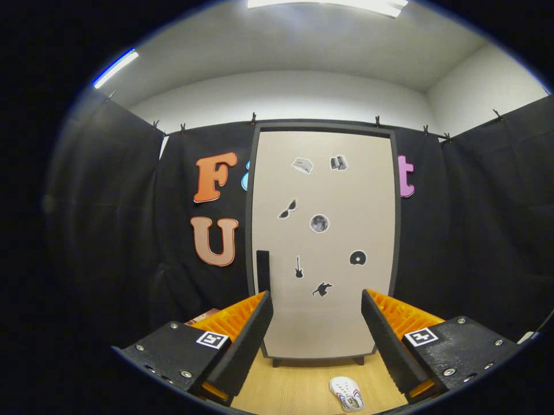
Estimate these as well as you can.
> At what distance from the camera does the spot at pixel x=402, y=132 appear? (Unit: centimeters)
approximately 91.9 cm
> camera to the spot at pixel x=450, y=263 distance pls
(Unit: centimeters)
approximately 70.7 cm
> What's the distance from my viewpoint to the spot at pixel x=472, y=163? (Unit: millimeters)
approximately 580 mm
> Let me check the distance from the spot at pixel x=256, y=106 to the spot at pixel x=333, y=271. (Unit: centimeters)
approximately 167.0 cm
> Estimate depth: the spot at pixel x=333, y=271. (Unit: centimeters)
approximately 38.3 cm
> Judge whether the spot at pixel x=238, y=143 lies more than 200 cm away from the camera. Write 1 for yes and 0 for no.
0
